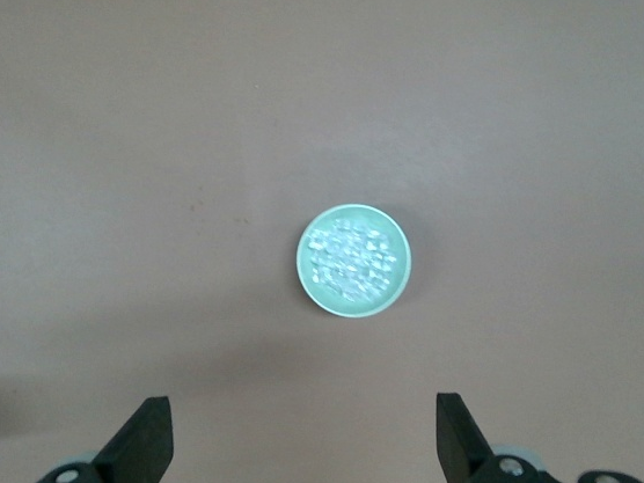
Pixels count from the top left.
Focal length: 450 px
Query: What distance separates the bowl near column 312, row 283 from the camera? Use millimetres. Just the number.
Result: 553
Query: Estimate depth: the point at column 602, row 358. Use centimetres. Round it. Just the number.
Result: 58
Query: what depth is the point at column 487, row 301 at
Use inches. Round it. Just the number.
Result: 23
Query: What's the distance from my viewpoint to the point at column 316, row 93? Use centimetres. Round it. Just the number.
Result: 57
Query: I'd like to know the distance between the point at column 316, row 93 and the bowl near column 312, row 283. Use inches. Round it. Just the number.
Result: 9
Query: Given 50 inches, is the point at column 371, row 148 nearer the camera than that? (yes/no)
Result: Yes.
